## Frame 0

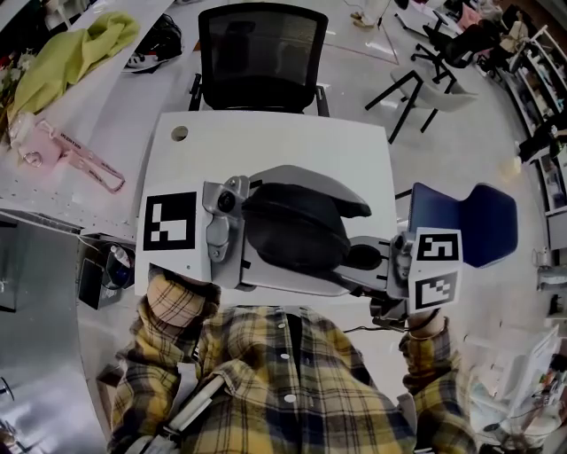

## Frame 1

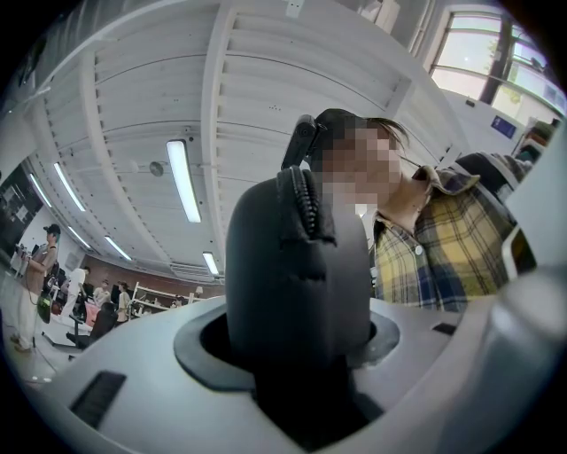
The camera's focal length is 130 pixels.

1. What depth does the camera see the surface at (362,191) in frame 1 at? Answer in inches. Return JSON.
{"result_in": 8.8}
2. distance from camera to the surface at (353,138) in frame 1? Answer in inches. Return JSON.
{"result_in": 7.2}
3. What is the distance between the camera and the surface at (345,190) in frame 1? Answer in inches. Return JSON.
{"result_in": 8.8}
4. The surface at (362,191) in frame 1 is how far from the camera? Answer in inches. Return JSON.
{"result_in": 8.8}
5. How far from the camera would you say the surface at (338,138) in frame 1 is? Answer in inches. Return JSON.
{"result_in": 7.3}
